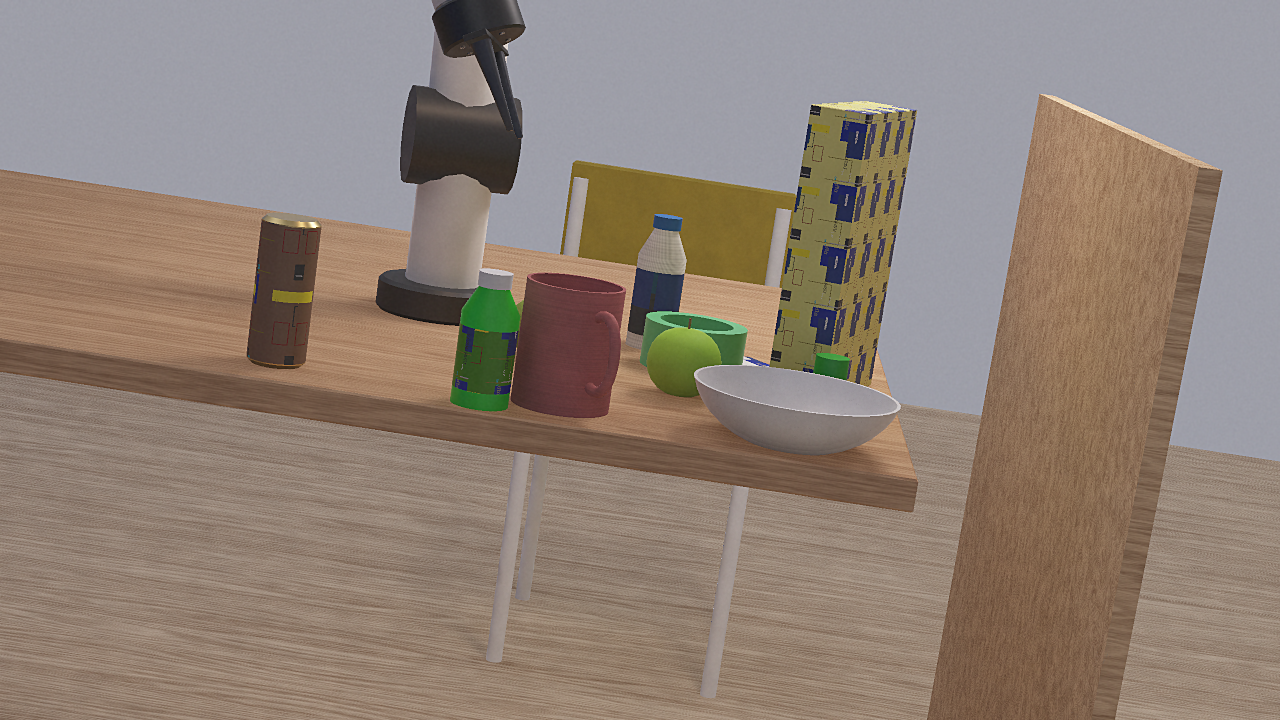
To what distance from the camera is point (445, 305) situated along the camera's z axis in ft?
7.35

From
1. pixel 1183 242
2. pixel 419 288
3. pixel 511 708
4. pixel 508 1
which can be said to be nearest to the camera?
pixel 1183 242

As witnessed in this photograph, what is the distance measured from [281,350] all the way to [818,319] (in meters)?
0.51

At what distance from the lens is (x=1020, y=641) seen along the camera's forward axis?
230.6cm

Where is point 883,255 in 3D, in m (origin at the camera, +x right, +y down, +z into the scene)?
(0.249, -0.107, 2.198)

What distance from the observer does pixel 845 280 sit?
2065 millimetres

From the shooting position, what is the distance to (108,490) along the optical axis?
445.8 centimetres

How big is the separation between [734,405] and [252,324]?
1.440 feet

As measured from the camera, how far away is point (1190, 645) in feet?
14.75

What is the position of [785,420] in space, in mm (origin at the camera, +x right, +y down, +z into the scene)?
(124, 52, 1837)

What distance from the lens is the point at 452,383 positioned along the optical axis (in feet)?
6.21

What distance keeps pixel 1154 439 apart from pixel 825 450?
28.0cm

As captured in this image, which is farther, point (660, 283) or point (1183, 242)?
point (660, 283)

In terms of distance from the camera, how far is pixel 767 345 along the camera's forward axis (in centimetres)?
241.0

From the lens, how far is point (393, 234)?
111.18 inches

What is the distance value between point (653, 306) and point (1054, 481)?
17.99 inches

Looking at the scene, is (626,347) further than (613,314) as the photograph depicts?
Yes
